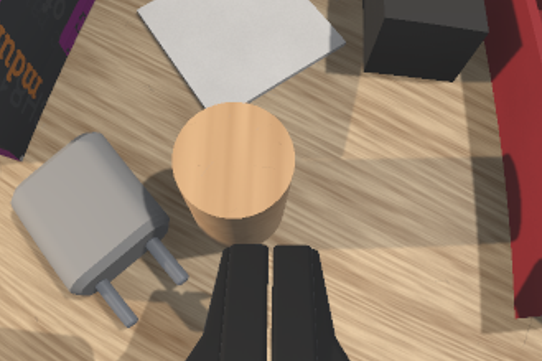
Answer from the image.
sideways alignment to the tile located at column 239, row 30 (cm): left by 1.2
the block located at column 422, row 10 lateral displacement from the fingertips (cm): right by 4.4
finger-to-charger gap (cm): 5.8
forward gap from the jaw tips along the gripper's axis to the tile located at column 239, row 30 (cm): 9.8
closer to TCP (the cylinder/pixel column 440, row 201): cylinder
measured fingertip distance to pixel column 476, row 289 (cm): 8.2
